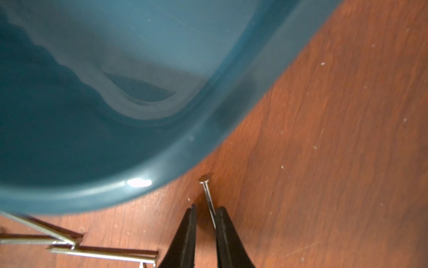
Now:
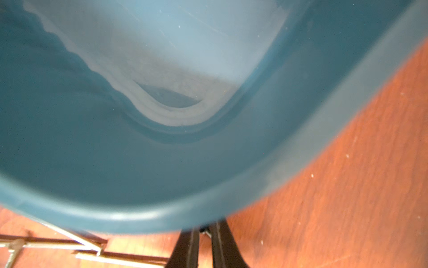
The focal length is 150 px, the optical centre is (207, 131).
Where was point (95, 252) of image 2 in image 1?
[70, 246]
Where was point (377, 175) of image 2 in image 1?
[343, 165]
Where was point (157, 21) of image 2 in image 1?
[126, 15]
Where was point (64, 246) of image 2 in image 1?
[39, 242]
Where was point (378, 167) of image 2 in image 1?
[343, 158]
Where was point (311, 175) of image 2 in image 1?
[281, 167]
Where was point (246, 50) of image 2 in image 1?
[215, 45]
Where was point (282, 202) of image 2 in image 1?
[254, 193]
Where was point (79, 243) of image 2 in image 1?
[54, 238]
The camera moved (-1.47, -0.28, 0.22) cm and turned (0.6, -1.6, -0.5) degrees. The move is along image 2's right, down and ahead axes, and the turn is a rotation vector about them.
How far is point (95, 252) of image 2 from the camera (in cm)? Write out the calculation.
Same point in image 1: (70, 246)
Lens distortion: small, but non-square pixels can throw off triangulation
Depth ≈ 10.0 cm
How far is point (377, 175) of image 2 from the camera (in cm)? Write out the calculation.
Same point in image 1: (343, 165)
Lens distortion: small
Without the rotation = (343, 165) rotated by (-0.6, 1.6, 0.5) degrees = (351, 169)
Disparity in x = 351 - 377 = -26 px
Pixels from centre = 351 - 207 = 144 px
Depth = (focal length · move right - pixels from centre · move ahead) / disparity = (150 · (-1.47) - 144 · 0.22) / (-26) = (-220.5 - 31.68) / (-26) = -252.18 / (-26) = 9.7 cm
